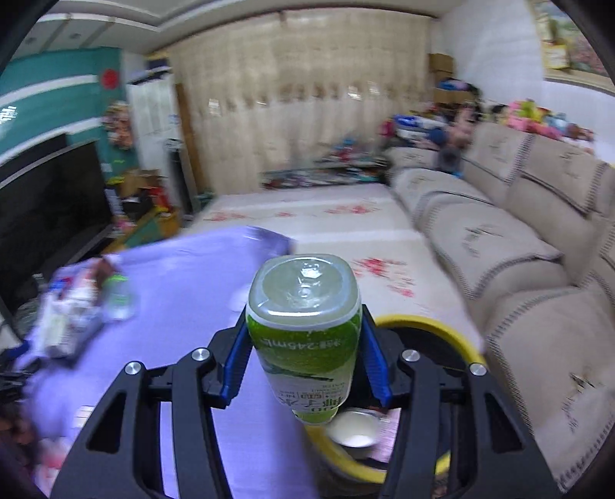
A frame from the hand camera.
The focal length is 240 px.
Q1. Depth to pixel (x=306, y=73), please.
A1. 81.5in

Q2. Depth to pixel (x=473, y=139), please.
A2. 55.8in

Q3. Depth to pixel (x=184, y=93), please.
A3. 82.9in

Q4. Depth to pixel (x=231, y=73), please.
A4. 80.2in

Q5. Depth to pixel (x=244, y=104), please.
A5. 89.7in

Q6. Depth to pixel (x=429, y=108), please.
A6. 75.6in

